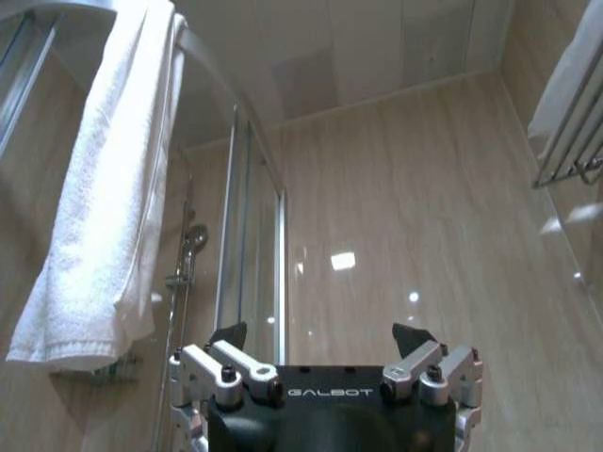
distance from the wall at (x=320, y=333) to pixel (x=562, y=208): 0.99 m
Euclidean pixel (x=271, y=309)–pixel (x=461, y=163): 0.96 m
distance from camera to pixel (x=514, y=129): 1.37 m
